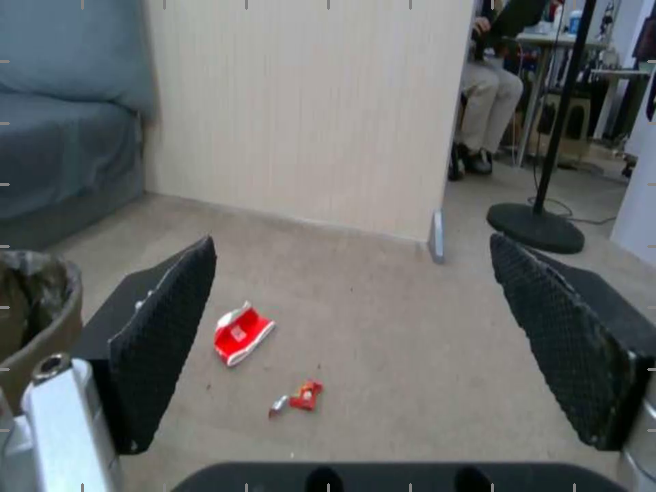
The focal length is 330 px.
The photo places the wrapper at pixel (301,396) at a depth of sixty-seven centimetres.
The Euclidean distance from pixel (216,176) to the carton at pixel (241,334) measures seventy-four centimetres.
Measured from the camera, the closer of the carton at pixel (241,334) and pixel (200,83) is the carton at pixel (241,334).
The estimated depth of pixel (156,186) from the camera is one hundred forty-two centimetres.
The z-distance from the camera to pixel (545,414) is seventy-two centimetres.
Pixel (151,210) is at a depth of one hundred thirty-one centimetres.
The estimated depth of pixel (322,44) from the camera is one hundred seventeen centimetres.
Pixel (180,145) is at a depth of one hundred thirty-five centimetres.
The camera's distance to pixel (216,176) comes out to one hundred thirty-seven centimetres.
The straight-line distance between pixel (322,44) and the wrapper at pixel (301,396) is ninety-two centimetres.
